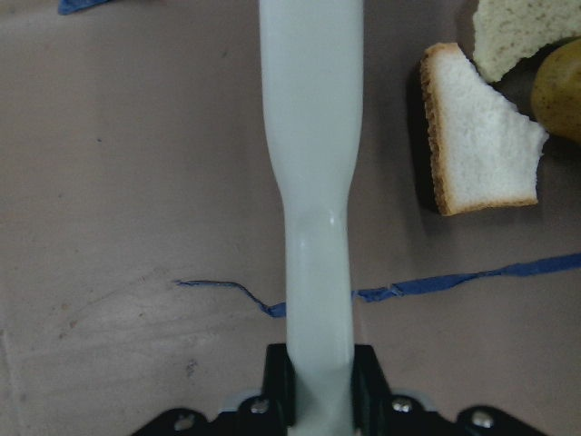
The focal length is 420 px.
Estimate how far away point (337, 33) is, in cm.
15.0
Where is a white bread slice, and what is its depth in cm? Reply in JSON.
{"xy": [487, 145], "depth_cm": 26.5}
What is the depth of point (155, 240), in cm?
29.6
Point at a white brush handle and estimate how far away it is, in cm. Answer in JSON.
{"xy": [311, 38], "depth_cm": 15.1}
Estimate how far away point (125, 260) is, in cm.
29.8
